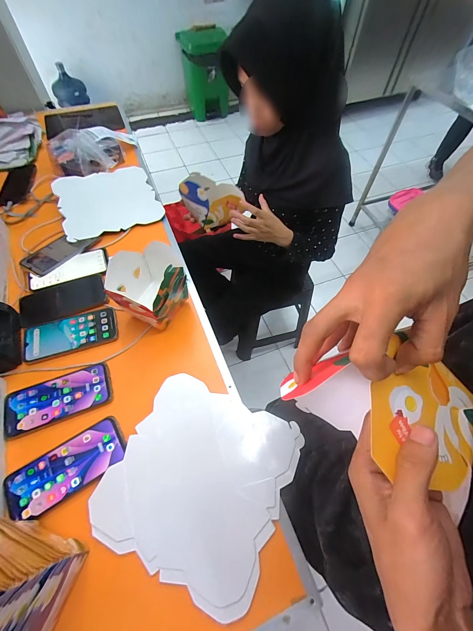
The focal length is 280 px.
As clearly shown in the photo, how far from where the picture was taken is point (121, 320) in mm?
572

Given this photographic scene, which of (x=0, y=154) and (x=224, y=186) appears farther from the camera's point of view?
(x=0, y=154)

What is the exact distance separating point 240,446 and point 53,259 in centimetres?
57.1

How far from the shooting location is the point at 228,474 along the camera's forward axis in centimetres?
43.3

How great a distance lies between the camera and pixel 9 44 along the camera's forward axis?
888 mm

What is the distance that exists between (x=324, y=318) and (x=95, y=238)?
2.132ft

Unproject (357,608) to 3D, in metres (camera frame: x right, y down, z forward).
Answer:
(0.132, 0.319, 0.302)

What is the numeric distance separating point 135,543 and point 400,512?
37.6 centimetres

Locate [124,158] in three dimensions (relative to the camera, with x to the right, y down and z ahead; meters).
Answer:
(-0.356, -0.501, 0.885)

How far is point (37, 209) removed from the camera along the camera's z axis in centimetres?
74.0

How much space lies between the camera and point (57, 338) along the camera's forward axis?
1.785ft

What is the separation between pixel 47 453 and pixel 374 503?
472 mm

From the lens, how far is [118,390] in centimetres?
49.6

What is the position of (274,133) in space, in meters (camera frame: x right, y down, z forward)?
(0.093, -0.445, 0.679)

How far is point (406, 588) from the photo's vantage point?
0.16 m

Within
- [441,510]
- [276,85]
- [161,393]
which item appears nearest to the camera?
[441,510]

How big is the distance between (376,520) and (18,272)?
76.3 cm

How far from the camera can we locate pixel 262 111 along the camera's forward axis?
0.63m

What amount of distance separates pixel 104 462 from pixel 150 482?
79mm

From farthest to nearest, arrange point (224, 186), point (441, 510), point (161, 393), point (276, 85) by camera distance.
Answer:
point (224, 186)
point (276, 85)
point (161, 393)
point (441, 510)

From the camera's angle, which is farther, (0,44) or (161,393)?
(0,44)

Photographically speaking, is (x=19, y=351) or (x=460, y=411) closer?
(x=460, y=411)

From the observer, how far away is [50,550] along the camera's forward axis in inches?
11.94
